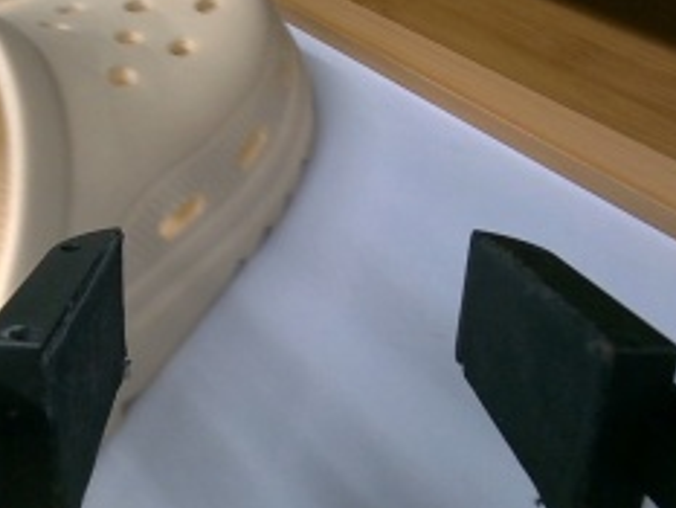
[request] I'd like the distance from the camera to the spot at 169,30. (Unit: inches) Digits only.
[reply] 7.2
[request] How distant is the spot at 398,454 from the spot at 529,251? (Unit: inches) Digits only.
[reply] 4.0
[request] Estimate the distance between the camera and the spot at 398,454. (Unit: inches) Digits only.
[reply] 7.0
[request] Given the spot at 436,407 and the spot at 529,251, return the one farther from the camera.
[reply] spot at 436,407
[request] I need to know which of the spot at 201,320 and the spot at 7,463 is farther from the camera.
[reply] spot at 201,320
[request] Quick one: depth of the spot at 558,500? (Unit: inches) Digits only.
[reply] 3.2
